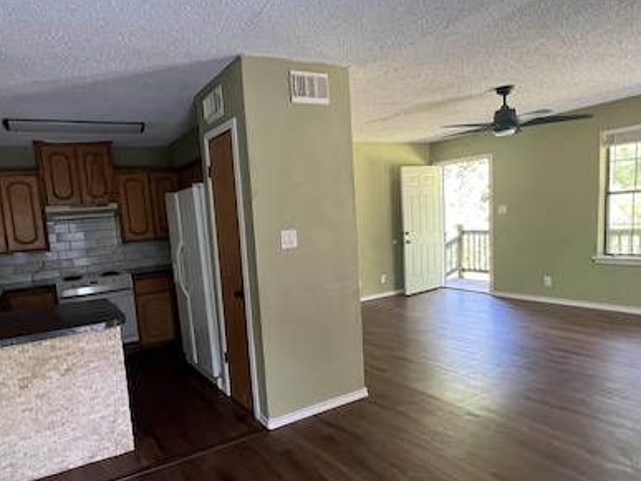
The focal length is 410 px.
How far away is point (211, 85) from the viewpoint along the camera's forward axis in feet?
9.62

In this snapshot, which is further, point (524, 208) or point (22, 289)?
point (524, 208)

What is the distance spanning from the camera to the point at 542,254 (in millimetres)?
6063

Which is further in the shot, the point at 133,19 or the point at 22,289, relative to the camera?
the point at 22,289

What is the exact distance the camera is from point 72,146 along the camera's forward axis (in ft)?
13.3

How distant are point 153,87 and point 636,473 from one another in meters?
3.63

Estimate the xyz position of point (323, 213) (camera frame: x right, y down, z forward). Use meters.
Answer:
(-0.01, -0.18, 2.93)

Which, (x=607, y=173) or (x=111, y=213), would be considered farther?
(x=607, y=173)

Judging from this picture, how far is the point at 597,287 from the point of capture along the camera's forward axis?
5.61 m

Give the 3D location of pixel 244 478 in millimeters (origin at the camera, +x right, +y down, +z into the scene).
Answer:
(-432, 1316, 2140)

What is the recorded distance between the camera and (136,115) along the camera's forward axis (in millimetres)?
3488

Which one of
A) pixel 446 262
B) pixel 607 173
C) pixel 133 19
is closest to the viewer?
pixel 133 19

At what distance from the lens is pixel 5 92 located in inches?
102

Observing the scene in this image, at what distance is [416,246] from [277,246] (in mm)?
4527

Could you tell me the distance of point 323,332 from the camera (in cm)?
294

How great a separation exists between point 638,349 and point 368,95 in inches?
131

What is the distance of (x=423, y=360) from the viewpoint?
155 inches

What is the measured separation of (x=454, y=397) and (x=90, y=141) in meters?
4.22

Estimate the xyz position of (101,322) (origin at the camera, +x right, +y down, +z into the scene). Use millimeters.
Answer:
(-1268, 475, 2173)

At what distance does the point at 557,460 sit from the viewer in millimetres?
2371

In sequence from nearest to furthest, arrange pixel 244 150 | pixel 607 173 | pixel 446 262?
pixel 244 150 → pixel 607 173 → pixel 446 262

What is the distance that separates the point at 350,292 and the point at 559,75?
259 cm

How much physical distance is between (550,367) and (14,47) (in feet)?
14.5
